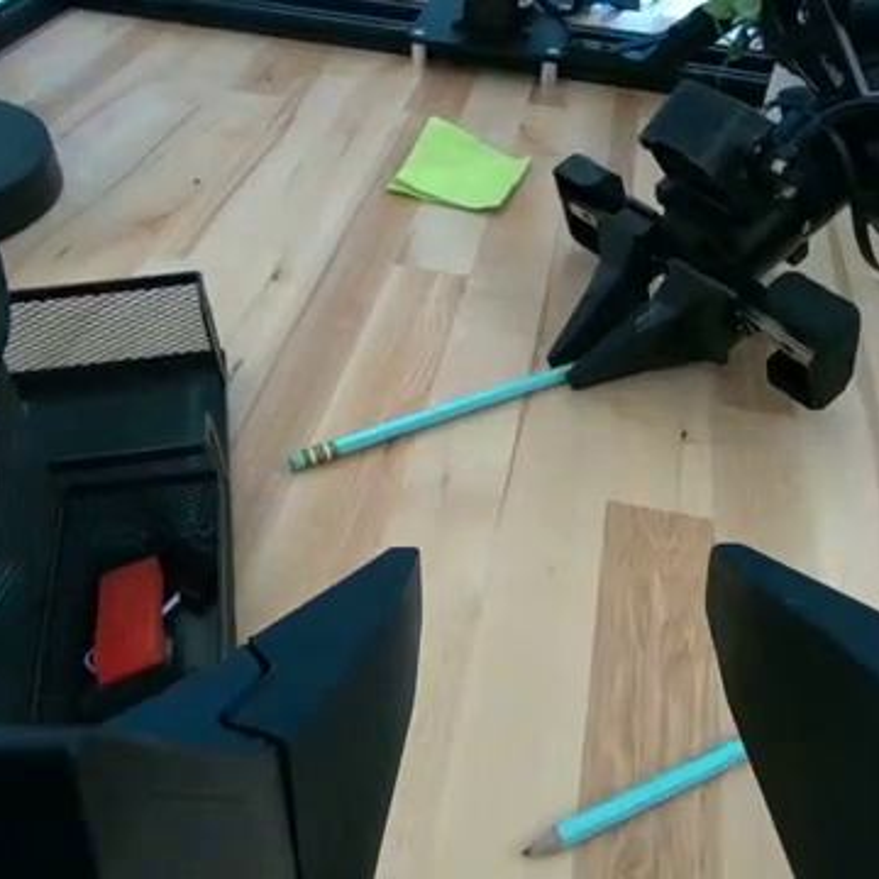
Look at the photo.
Prompt: If the gripper must move toward the small red block at (133, 609), should it shift left or right in the camera image?
Response: left

Prompt: Would at least one of these be false in the camera view: 'the small red block at (133, 609) is right of the gripper', 'the gripper is left of the small red block at (133, 609)'?
Response: yes

